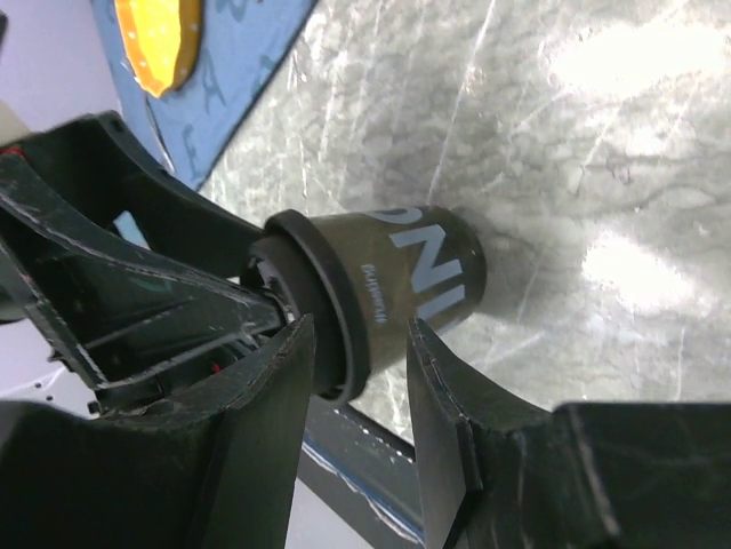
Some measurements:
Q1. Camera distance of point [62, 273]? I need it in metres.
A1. Approximately 0.180 m.

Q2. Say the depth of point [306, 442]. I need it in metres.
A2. Approximately 0.442 m.

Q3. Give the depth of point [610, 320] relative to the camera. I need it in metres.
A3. Approximately 0.197 m.

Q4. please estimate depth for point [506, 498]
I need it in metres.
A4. Approximately 0.046 m.

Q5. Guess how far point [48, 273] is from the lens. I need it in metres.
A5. Approximately 0.174 m.

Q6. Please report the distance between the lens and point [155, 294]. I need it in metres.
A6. Approximately 0.188 m.

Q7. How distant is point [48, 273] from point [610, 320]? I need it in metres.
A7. Approximately 0.234 m.

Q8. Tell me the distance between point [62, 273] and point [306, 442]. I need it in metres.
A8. Approximately 0.317 m.

